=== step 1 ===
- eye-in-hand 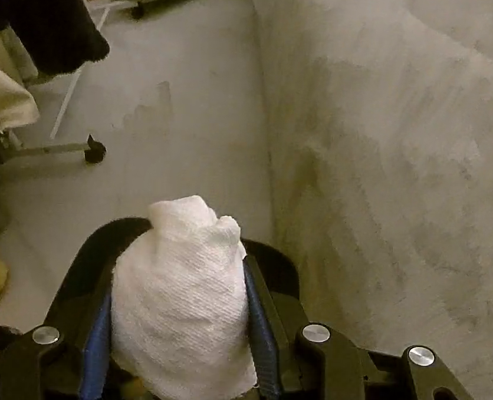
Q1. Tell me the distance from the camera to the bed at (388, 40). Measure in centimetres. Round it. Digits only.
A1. 24

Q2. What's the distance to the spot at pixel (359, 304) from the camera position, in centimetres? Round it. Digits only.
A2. 17

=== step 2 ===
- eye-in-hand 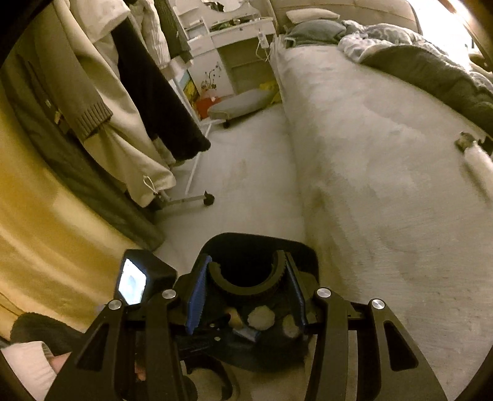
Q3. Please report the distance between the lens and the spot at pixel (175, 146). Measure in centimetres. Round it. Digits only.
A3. 52

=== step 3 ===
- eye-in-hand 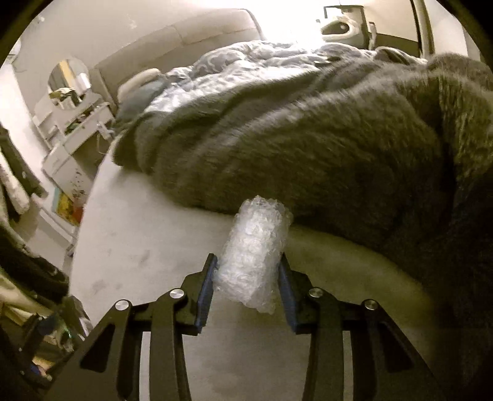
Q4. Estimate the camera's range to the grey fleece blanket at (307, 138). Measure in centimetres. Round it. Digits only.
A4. 10

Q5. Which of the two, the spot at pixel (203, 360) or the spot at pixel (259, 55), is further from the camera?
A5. spot at pixel (259, 55)

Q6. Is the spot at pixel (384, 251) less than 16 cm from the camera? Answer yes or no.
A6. yes

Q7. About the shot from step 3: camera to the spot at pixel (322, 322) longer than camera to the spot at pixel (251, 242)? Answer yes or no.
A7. no

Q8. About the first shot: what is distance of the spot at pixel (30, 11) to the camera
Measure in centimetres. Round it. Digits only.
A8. 40

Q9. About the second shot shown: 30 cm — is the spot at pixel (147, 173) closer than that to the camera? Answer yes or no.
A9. no

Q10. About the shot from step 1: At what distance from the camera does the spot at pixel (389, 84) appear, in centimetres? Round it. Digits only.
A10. 22

